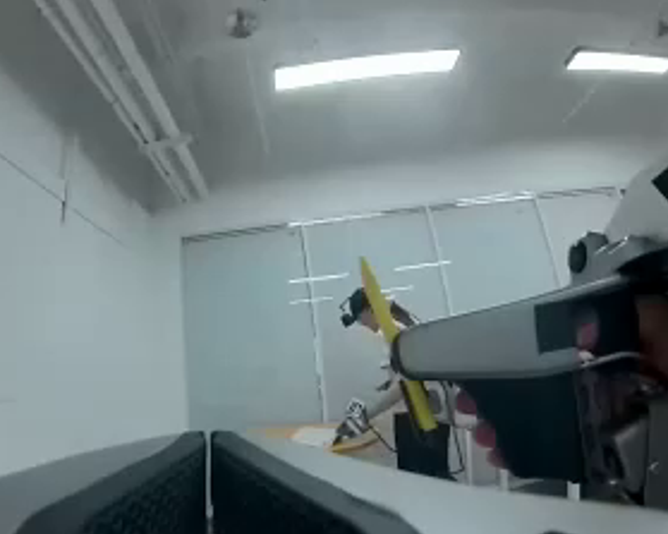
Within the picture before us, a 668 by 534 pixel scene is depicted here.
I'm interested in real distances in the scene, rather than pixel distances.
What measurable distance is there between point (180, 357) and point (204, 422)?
22.06 inches

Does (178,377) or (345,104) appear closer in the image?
(178,377)

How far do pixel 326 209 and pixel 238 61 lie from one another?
4.662 ft

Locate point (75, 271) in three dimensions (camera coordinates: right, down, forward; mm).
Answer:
(-1370, 32, 1600)

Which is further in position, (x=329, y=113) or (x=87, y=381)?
(x=329, y=113)

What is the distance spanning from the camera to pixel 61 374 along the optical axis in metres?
1.36

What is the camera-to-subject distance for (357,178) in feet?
10.46

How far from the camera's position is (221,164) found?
121.91 inches

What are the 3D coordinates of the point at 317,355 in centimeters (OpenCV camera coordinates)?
(-11.1, 68.6, 281.7)

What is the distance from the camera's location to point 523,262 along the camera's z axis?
122.12 inches

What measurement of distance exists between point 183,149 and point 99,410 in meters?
1.89

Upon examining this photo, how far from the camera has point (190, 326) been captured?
275.5cm

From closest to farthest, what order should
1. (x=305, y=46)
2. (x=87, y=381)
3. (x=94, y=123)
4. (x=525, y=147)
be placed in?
(x=87, y=381) < (x=94, y=123) < (x=305, y=46) < (x=525, y=147)

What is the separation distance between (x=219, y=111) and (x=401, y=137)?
5.480ft

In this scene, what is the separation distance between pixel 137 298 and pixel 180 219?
2.846ft

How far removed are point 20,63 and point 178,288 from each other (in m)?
2.05

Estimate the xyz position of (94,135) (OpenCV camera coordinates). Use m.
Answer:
(-1.556, -0.923, 1.973)

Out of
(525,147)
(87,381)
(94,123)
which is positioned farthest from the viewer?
(525,147)

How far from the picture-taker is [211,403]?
104.18 inches

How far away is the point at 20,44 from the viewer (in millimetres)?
1184

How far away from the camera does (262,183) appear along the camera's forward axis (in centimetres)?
310.2

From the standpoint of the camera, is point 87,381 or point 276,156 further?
point 276,156

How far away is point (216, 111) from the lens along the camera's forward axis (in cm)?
301.8
